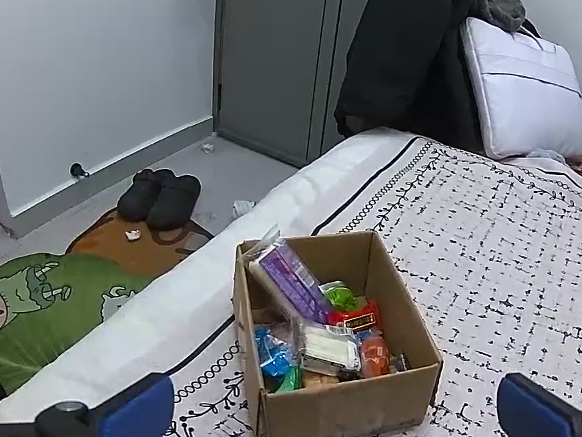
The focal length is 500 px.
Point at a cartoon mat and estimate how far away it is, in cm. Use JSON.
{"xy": [29, 307], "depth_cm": 104.0}
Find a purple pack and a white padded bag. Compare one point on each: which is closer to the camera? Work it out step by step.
Purple pack: pixel (291, 280), depth ≈ 48.4 cm
White padded bag: pixel (529, 87), depth ≈ 88.8 cm
Comparison: 48.4 < 88.8
Closer: purple pack
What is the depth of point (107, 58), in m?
1.279
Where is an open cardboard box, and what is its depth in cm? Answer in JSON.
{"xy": [342, 411], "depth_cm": 38.8}
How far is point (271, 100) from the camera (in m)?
1.658
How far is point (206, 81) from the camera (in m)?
1.700
